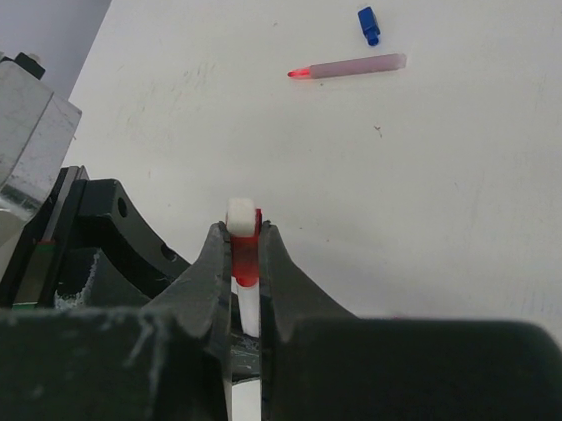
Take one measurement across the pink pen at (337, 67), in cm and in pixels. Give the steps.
True size ≈ 10.3 cm
Edge pixels: (288, 73), (405, 60)
Size in pixels = sqrt((405 - 288)^2 + (73 - 60)^2) = 118 px
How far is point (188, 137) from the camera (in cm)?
44.5
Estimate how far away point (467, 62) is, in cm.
30.6
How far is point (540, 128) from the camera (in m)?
0.264
